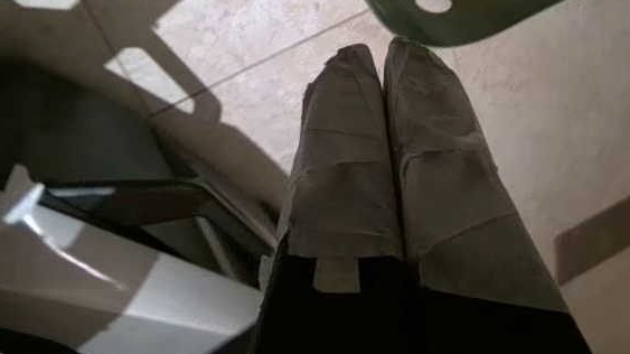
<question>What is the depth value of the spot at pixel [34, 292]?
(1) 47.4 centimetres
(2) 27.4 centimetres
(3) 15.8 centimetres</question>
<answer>(1) 47.4 centimetres</answer>
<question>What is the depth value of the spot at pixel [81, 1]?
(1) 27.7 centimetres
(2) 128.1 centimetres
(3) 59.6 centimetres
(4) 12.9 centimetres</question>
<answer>(3) 59.6 centimetres</answer>
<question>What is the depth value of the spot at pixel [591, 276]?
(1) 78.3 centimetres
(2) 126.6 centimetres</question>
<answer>(2) 126.6 centimetres</answer>
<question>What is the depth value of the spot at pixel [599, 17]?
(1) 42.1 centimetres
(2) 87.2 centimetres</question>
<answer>(2) 87.2 centimetres</answer>
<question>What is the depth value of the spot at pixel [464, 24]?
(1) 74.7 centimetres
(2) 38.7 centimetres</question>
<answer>(2) 38.7 centimetres</answer>
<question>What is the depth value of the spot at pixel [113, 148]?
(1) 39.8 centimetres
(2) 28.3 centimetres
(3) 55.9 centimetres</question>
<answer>(3) 55.9 centimetres</answer>
